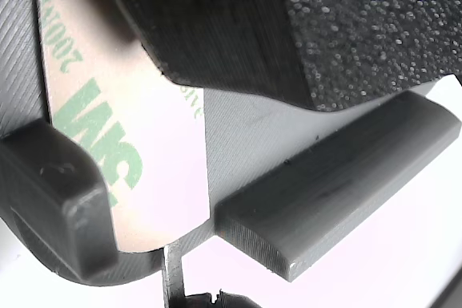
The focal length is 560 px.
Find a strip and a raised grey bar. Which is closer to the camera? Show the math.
Strip: pixel (121, 143), depth ≈ 8.8 cm
Raised grey bar: pixel (336, 185), depth ≈ 12.9 cm
Depths: 8.8 < 12.9
Closer: strip
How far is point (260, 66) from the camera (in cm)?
6.3
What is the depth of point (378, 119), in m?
0.154
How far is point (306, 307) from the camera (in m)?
0.332
